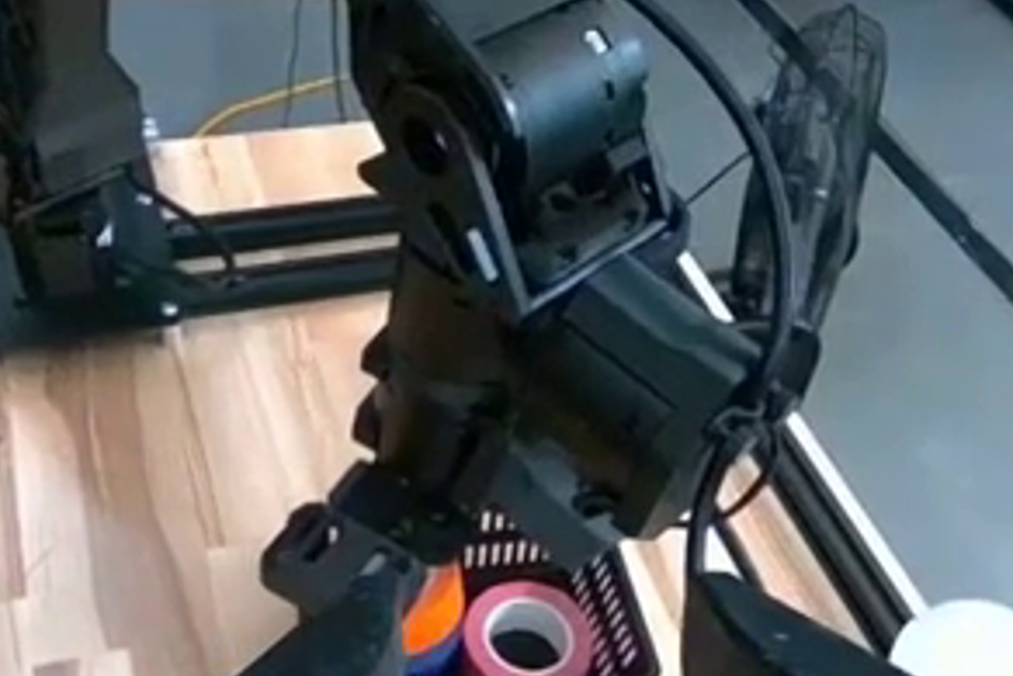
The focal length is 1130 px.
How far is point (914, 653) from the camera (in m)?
0.427
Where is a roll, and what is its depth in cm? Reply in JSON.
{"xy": [525, 629], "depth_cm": 54.8}
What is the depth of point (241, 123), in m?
2.209
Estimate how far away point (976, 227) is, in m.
2.273
